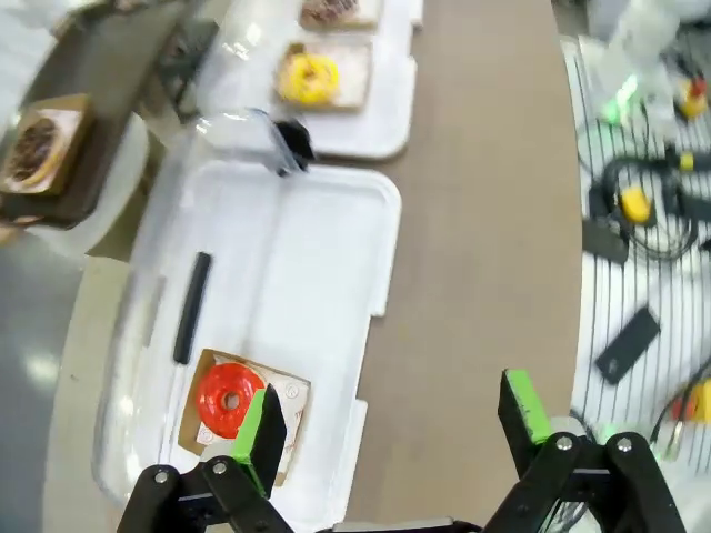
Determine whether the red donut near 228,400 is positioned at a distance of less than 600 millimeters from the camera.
Yep
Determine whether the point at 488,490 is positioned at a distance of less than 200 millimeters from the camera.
Nope
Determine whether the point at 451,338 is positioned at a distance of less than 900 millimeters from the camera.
Yep
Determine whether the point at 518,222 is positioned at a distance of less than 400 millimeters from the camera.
Nope
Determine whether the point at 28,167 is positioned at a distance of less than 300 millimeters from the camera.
Nope
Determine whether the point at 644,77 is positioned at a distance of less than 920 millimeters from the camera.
Yep
